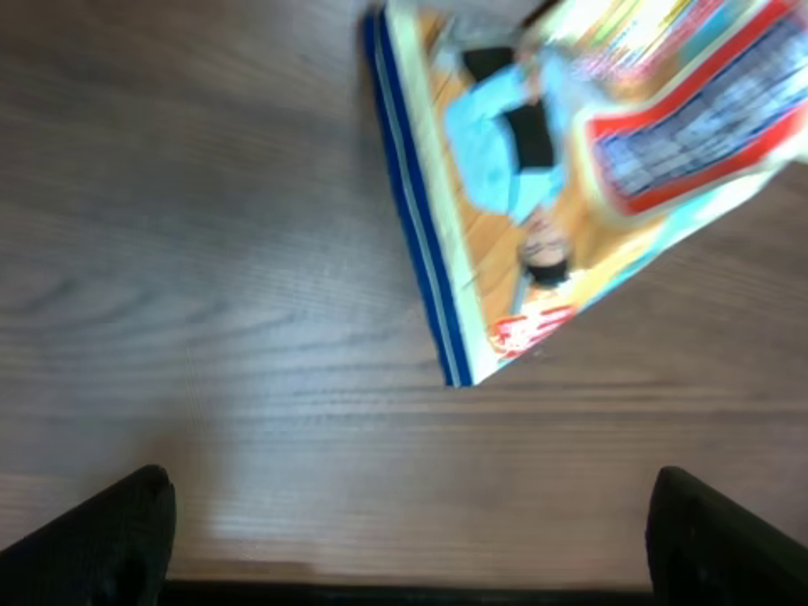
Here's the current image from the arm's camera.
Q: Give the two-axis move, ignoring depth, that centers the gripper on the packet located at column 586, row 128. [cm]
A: Aiming the tool tip at the packet located at column 586, row 128 without moving forward requires 6.4 centimetres to the right and 4.4 centimetres up.
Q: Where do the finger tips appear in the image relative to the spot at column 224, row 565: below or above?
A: In the image, the finger tips are above the spot at column 224, row 565.
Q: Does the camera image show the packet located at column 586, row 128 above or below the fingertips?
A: The packet located at column 586, row 128 appears above the fingertips in the camera image.
